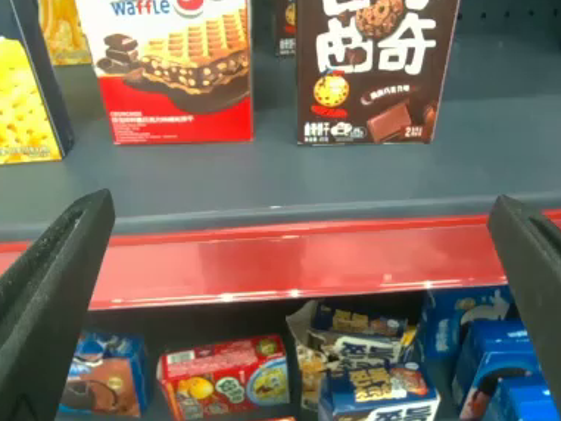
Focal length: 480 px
the point at (438, 62) z distance from camera: 28.9 centimeters
sensor-to-point at (142, 172) distance: 29.6 centimeters
distance camera to the point at (270, 127): 33.8 centimeters
direct distance the point at (445, 236)–the point at (270, 127): 14.3 centimeters
more distant: the point at (136, 361) or the point at (482, 134): the point at (136, 361)
closer: the point at (445, 236) or the point at (31, 407): the point at (31, 407)
